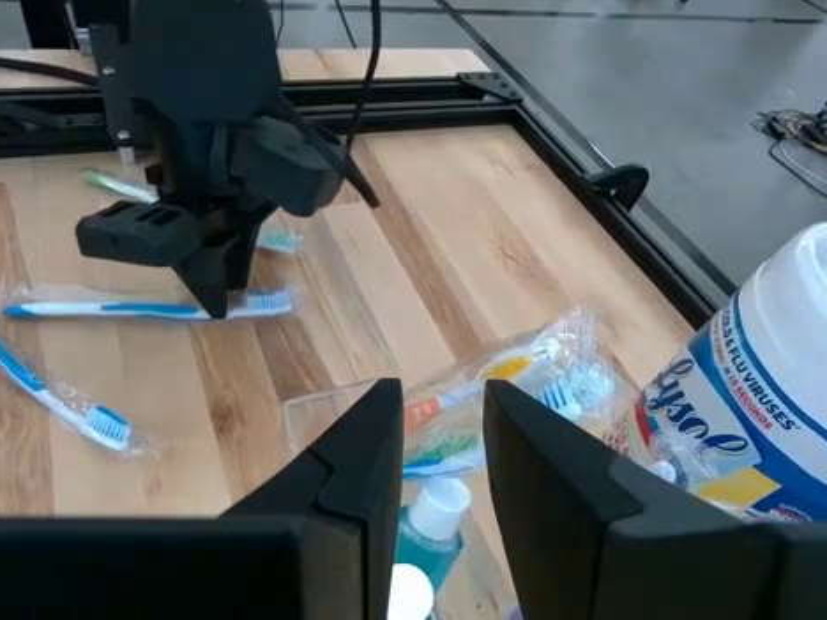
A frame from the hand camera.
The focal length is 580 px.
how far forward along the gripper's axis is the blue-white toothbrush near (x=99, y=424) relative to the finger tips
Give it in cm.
Roughly 18.3 cm.
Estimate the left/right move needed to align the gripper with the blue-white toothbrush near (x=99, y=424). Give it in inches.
Left: 6.9 in.
